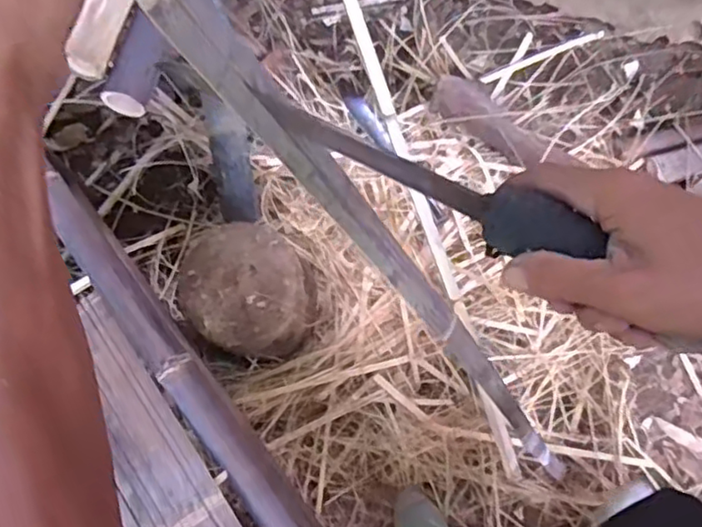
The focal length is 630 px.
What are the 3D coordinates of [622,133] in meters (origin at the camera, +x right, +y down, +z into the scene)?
(0.613, -0.289, 1.466)

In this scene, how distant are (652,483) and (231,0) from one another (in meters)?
1.411

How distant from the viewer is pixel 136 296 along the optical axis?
106.6 centimetres

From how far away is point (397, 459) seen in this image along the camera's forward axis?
1290mm

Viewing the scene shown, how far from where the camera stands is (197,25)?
345mm

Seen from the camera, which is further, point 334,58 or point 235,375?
point 334,58

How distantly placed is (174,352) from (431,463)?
581mm

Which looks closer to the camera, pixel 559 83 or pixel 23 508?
pixel 23 508

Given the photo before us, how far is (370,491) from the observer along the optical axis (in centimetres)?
127.6

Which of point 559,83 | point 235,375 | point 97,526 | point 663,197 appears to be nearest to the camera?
point 97,526

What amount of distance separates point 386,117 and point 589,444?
0.800 m

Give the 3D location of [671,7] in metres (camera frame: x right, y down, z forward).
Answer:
(0.679, -0.538, 1.397)

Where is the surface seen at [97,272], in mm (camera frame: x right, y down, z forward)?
(-431, 18, 1063)

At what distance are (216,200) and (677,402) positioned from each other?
109.0 cm

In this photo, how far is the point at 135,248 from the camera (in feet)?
4.748

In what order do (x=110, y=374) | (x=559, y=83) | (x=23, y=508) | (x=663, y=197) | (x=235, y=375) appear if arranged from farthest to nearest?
(x=559, y=83)
(x=235, y=375)
(x=110, y=374)
(x=663, y=197)
(x=23, y=508)

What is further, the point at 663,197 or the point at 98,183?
the point at 98,183

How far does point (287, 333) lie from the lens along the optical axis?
4.025 ft

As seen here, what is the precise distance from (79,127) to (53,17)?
55.17 inches

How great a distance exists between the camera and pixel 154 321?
104.9 cm

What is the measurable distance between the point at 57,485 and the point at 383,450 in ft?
3.677

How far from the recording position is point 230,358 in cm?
135.3

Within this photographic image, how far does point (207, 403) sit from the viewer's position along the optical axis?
1.008m
